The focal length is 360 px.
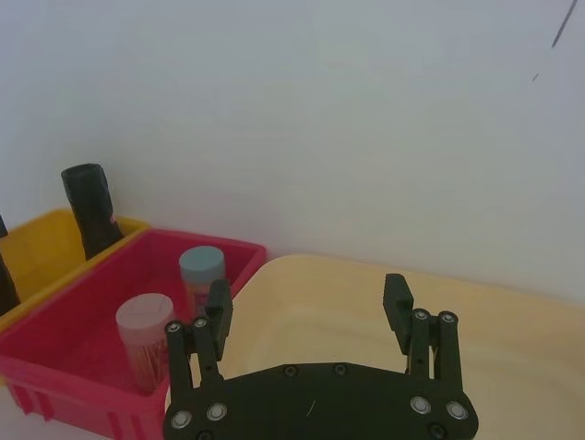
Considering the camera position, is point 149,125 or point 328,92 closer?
point 328,92

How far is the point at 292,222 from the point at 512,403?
28.6 centimetres

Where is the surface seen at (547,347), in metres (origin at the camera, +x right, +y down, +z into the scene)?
(0.257, 0.128, 0.361)

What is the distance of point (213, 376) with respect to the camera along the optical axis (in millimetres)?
127

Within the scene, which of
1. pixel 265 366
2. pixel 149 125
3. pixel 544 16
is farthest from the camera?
pixel 149 125

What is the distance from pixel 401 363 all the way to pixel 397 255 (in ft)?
0.378

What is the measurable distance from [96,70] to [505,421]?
0.576 metres

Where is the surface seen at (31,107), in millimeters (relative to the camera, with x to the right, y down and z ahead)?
(-365, -157, 503)

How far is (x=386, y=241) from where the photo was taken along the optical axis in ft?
1.349

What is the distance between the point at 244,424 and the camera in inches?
3.92

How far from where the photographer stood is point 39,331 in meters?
0.347

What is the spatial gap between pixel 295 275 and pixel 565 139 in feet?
0.966

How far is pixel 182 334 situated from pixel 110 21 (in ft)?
1.356

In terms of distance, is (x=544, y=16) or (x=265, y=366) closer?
(x=544, y=16)

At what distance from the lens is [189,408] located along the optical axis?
0.105m

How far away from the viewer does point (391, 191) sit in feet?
1.264

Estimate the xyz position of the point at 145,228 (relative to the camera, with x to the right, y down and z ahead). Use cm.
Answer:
(-20.5, 1.2, 50.3)

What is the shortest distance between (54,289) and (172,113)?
9.21 inches

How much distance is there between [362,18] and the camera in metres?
0.323

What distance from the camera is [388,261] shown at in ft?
1.371

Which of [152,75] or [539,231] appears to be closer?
[539,231]

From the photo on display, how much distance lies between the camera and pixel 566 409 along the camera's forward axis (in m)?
0.324

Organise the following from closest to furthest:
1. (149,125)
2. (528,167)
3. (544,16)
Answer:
(544,16) → (528,167) → (149,125)
